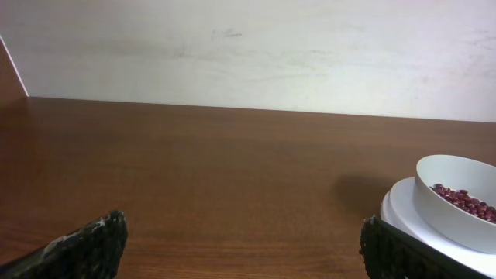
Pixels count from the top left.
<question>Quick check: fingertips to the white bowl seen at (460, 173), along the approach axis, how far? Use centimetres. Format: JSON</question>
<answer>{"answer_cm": 19.1}</answer>
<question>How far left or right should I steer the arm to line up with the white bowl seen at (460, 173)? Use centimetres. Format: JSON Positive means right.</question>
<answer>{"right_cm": 26.5}</answer>
